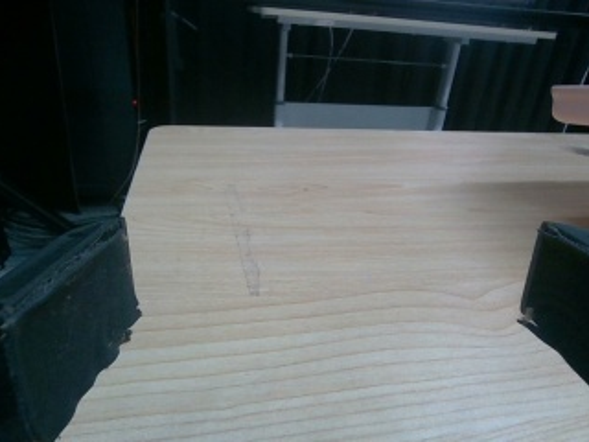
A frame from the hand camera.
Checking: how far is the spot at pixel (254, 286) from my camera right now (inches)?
9.7 in
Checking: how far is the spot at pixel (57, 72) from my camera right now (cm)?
112.8 cm
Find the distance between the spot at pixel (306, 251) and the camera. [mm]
285 mm
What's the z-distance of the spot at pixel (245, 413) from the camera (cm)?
16.8 cm
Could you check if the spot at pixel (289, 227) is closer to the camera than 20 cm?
No
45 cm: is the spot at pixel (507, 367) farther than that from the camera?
No
